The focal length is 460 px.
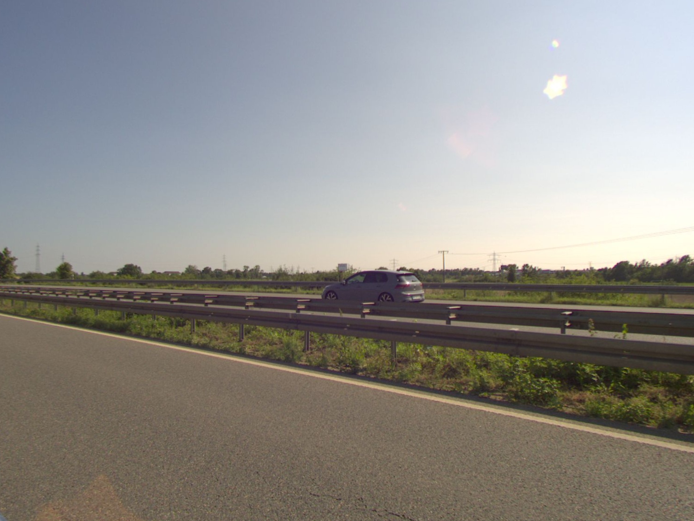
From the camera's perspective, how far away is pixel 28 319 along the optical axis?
51.2ft

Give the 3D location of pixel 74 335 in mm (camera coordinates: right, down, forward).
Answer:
(-6512, 1745, 10892)

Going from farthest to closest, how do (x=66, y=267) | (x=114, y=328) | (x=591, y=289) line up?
(x=66, y=267) → (x=591, y=289) → (x=114, y=328)

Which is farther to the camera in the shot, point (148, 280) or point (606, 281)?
point (148, 280)

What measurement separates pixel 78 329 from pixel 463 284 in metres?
11.4

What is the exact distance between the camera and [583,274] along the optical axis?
25.1 meters

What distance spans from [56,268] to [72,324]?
64845mm

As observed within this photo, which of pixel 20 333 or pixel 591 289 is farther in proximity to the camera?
pixel 591 289

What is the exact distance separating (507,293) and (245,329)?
688 inches

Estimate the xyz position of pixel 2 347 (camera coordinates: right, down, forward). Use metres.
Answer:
(-6.99, 1.72, 9.23)

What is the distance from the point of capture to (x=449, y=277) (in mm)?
15212

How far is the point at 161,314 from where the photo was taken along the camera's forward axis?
1147 cm

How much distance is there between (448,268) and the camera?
15.7 metres

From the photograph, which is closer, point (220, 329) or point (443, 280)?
point (220, 329)

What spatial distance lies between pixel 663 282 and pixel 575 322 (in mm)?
12773

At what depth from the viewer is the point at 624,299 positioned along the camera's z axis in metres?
18.6

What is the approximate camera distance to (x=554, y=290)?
20053 mm

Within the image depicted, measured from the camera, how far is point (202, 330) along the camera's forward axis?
1145 centimetres

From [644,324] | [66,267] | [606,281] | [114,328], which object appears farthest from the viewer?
[66,267]

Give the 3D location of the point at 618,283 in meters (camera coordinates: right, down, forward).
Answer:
(10.58, 0.88, 18.31)

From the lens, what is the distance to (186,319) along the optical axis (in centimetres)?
1270

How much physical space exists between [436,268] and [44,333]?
38.0 feet

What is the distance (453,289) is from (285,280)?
76.9 feet
